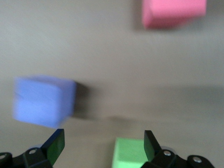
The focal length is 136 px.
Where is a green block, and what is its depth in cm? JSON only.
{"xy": [129, 152], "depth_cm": 20.2}
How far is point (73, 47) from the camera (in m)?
0.217
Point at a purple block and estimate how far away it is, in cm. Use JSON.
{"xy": [43, 101], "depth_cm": 16.5}
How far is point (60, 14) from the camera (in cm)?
20.9
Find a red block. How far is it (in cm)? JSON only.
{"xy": [173, 12], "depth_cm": 15.4}
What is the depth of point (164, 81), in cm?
22.0
